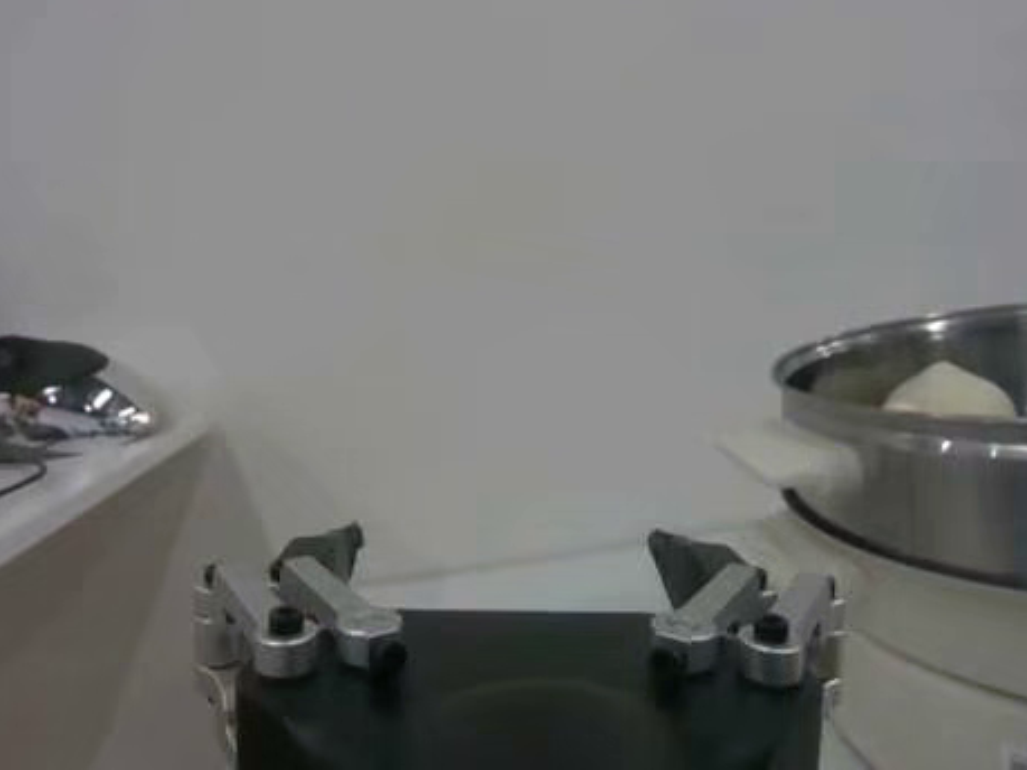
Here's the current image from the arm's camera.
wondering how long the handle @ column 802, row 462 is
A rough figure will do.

approx. 8 centimeters

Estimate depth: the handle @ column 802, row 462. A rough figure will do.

approx. 37 centimeters

